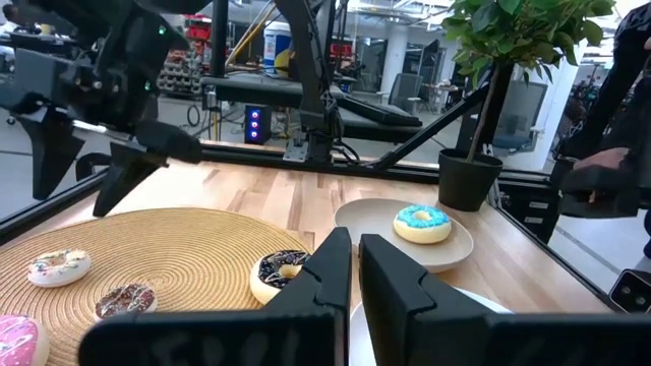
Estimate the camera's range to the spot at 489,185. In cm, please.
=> It's about 70.0 cm away.
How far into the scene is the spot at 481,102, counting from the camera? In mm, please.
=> The camera is 772 mm from the spot at 481,102.
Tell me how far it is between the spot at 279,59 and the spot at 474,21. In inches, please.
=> That's roughly 45.9 in.
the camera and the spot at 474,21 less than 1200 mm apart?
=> yes
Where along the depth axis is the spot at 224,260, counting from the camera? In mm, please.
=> It's about 420 mm away.
